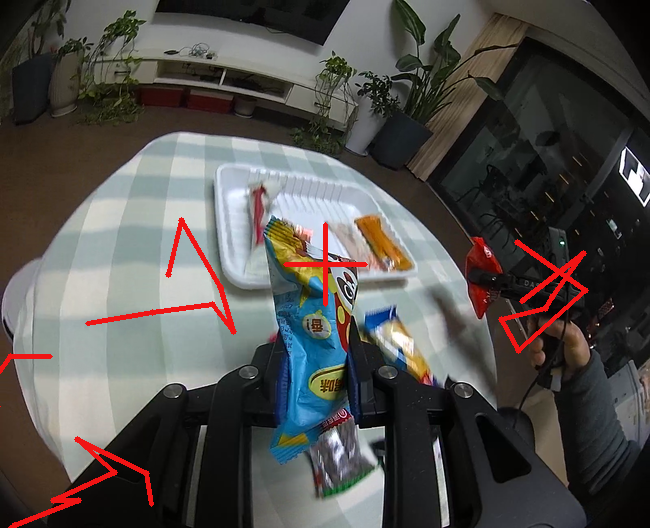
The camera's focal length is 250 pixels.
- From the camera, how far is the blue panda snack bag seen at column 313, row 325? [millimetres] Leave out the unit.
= 94
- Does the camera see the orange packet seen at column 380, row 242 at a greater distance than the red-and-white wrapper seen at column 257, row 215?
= yes
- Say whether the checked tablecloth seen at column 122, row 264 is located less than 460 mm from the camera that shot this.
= yes
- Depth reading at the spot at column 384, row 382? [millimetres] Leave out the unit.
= 73
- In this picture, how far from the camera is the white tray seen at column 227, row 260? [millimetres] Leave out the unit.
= 227
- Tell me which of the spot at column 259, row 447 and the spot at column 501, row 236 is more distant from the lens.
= spot at column 501, row 236
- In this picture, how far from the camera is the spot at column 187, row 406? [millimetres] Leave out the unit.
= 61
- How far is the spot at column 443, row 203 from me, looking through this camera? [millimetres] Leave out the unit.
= 2382
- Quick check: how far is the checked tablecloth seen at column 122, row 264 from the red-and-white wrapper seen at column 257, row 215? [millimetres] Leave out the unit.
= 158
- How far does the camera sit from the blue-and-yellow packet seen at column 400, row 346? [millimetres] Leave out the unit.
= 253
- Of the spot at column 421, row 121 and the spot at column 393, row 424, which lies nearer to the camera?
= spot at column 393, row 424
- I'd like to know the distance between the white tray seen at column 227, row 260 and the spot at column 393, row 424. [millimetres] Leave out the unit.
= 206
